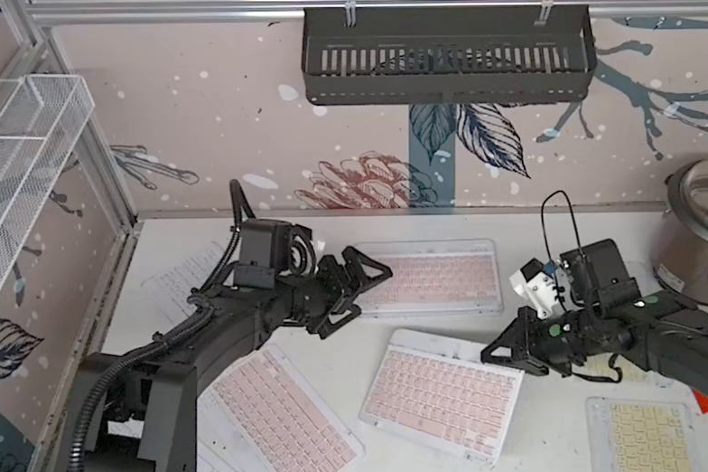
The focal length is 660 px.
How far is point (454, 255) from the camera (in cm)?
115.5
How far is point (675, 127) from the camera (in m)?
1.138
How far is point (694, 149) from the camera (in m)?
1.180
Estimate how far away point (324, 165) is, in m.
1.203
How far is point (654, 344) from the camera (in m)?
0.639
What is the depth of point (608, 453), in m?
0.926
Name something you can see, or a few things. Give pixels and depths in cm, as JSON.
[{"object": "black hanging wire basket", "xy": [540, 60], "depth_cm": 95.2}]
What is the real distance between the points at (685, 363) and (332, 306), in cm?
43.1
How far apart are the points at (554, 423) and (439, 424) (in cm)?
19.6
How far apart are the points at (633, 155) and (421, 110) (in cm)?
40.2
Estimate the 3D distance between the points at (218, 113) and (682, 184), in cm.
76.6
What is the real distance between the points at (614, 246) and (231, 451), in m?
0.597
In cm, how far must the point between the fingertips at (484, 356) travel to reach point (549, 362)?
10.3
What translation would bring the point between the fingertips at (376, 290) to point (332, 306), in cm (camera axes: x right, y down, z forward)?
-5.2, 1.7, -9.1
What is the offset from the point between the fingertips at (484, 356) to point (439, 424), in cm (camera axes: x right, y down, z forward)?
-6.0, 9.1, 0.4
